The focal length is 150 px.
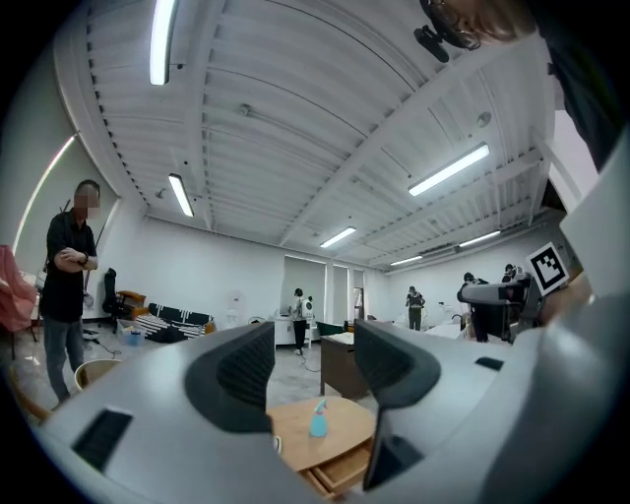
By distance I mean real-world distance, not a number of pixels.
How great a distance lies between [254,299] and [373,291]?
13.843 feet

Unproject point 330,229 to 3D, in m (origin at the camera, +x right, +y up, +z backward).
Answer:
(0.361, 0.498, -3.541)

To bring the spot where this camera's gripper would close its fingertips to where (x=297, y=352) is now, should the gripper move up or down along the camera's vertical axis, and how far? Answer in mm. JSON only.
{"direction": "down", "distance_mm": 2189}

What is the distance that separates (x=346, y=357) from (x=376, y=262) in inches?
175.92

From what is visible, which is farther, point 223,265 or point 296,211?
point 223,265

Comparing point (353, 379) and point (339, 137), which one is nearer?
point (353, 379)

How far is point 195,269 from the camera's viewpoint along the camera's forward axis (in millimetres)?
2948

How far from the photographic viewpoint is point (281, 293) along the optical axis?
3.907 m

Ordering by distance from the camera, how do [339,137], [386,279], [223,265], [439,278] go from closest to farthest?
1. [339,137]
2. [223,265]
3. [439,278]
4. [386,279]

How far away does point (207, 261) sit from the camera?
10.319 feet

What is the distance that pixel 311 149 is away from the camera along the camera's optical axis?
160.3 centimetres

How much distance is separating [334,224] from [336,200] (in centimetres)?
85.5

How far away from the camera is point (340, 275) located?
17.141ft

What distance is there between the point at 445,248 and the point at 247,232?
5856 mm

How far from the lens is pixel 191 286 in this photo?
2796 millimetres

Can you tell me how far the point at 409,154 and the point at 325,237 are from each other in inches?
110.35

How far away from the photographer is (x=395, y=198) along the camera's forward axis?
231.8cm

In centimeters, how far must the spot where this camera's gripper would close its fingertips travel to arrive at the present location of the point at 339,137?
190.2

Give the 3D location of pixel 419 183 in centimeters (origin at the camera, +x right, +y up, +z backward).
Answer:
(133.2, 85.4, -156.4)

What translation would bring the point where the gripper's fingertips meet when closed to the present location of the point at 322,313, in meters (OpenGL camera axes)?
(0.213, -1.942, -4.335)

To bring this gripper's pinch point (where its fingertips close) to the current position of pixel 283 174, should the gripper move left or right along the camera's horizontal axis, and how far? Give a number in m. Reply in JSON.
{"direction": "left", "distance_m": 0.465}

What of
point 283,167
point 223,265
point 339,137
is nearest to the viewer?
point 339,137

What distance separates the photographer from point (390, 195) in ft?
7.458

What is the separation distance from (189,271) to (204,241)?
0.819 meters

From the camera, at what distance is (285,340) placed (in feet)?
10.210

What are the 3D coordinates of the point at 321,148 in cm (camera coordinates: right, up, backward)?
(7.3, 123.9, -158.0)

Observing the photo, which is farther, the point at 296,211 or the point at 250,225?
the point at 250,225
